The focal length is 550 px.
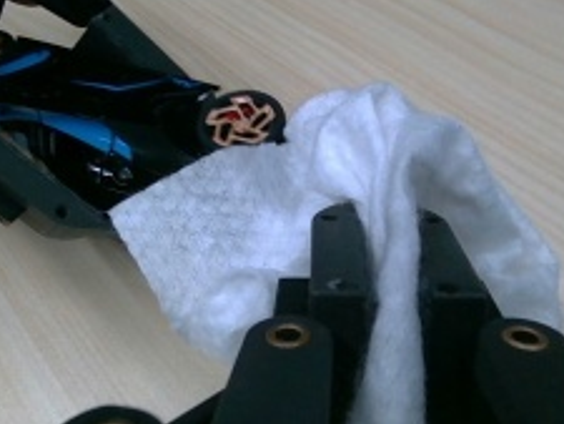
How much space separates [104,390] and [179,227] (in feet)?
0.280

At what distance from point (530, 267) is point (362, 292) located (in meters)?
0.053

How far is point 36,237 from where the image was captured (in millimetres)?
206

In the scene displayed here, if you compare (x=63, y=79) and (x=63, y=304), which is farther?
(x=63, y=304)

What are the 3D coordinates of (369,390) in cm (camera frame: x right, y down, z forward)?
(1.2, 2.5, 7.5)

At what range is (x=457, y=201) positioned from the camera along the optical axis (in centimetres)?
10.7

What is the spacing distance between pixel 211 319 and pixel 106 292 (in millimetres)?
100

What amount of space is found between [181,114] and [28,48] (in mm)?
53

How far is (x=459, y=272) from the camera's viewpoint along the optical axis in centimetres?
7.9

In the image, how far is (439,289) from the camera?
76 millimetres

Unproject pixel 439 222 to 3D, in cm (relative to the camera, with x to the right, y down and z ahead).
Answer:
(2.8, 0.2, 9.5)

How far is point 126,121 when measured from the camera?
0.151m

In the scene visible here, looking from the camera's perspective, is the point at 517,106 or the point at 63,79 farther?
the point at 517,106

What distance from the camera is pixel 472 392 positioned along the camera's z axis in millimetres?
67

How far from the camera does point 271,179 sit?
0.373 ft

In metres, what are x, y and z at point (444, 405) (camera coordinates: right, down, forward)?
(0.023, 0.027, 0.076)

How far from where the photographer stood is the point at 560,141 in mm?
193

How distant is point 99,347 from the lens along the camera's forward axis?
176 mm

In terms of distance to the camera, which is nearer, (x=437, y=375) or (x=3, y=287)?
(x=437, y=375)

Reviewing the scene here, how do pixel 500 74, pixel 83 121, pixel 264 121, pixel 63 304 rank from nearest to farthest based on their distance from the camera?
pixel 264 121
pixel 83 121
pixel 63 304
pixel 500 74

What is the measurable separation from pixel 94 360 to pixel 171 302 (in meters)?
0.085

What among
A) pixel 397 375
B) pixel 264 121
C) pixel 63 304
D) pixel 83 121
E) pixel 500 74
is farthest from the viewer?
pixel 500 74

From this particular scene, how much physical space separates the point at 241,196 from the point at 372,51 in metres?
0.151
